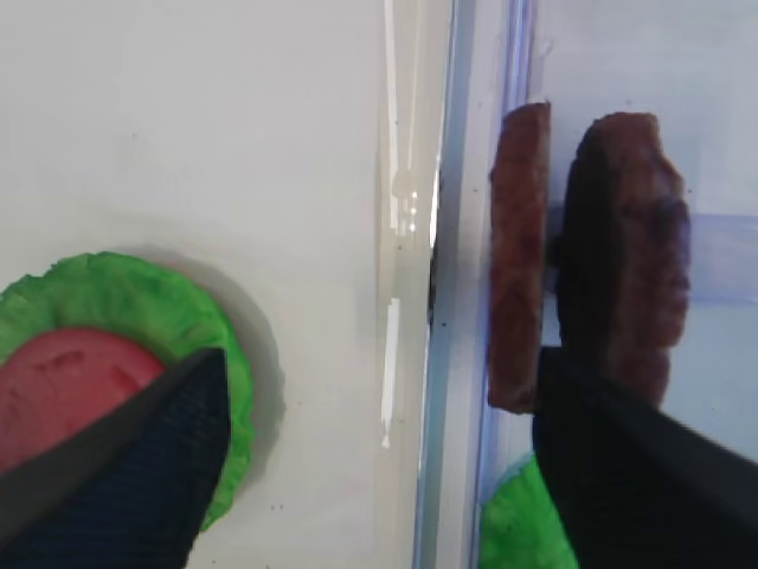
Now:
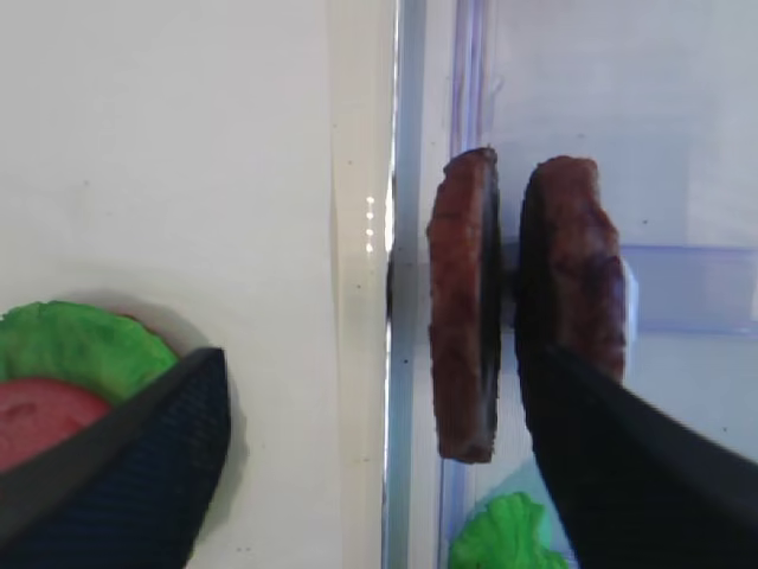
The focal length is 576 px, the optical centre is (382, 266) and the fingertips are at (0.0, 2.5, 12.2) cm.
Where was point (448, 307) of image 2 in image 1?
[511, 249]
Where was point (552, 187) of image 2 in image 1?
[613, 139]
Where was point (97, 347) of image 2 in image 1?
[144, 299]
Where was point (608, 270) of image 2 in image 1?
[674, 214]
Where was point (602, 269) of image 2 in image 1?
[669, 212]
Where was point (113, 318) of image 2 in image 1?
[160, 271]
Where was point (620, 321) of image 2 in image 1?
[684, 265]
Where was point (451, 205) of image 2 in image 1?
[515, 150]
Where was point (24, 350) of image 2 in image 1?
[71, 300]
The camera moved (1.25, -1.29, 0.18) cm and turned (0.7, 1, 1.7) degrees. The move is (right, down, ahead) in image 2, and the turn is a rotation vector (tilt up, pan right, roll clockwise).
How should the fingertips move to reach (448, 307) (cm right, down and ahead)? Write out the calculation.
Match in image 1: (511, 249)
Lens distortion: small
With the camera's turn undone = (511, 249) rotated by (-0.7, -1, -1.7) degrees = (500, 252)
Parallax in y = 252 - 307 = -55 px
Pixels from centre = 252 - 266 = -14 px
Depth = (focal length · move down - pixels from centre · move ahead) / parallax = (576 · (-1.29) - (-14) · 0.18) / (-55) = (-743.04 - (-2.52)) / (-55) = -740.52 / (-55) = 13.5 cm
Right of the camera = (x - centre x) · depth / focal length = (448 - 382) · 13.5 / 576 = 1.5 cm
Down from the camera = (y - centre y) · depth / focal length = (307 - 266) · 13.5 / 576 = 1.0 cm
From the fingertips = (right, down, depth) - fingertips = (1.5, 1.0, 13.5) - (0.0, 2.5, 12.2) = (1.5, -1.5, 1.3) cm
Between the fingers? no
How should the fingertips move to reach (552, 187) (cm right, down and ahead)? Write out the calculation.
Match in image 1: (613, 139)
Lens distortion: small
With the camera's turn undone = (613, 139) rotated by (-0.7, -1, -1.7) degrees = (597, 141)
Parallax in y = 141 - 187 = -46 px
Pixels from centre = 141 - 266 = -125 px
Depth = (focal length · move down - pixels from centre · move ahead) / parallax = (576 · (-1.29) - (-125) · 0.18) / (-46) = (-743.04 - (-22.5)) / (-46) = -720.54 / (-46) = 15.7 cm
Right of the camera = (x - centre x) · depth / focal length = (552 - 382) · 15.7 / 576 = 4.6 cm
Down from the camera = (y - centre y) · depth / focal length = (187 - 266) · 15.7 / 576 = -2.2 cm
From the fingertips = (right, down, depth) - fingertips = (4.6, -2.2, 15.7) - (0.0, 2.5, 12.2) = (4.6, -4.7, 3.5) cm
Between the fingers? no
